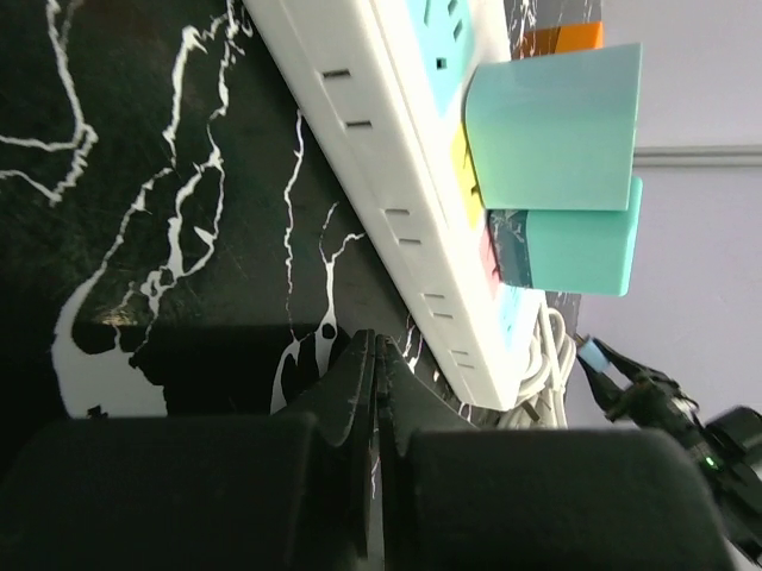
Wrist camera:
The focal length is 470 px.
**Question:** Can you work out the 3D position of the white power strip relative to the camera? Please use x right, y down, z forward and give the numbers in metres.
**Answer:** -0.007, -0.047, 0.093

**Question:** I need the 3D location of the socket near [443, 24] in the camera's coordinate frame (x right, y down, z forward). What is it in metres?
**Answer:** 0.014, -0.063, 0.109

